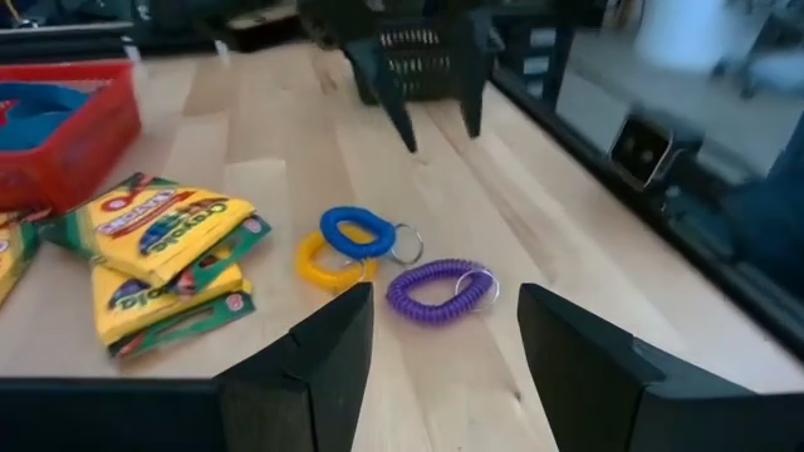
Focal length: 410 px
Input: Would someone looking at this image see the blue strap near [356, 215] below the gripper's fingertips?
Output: Nope.
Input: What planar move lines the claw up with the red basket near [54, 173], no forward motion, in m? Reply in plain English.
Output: About 0.227 m left and 0.003 m up.
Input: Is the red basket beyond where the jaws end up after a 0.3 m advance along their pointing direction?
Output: Nope
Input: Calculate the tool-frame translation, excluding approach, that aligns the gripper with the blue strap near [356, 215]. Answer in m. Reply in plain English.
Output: Shift 0.042 m left and 0.024 m down.
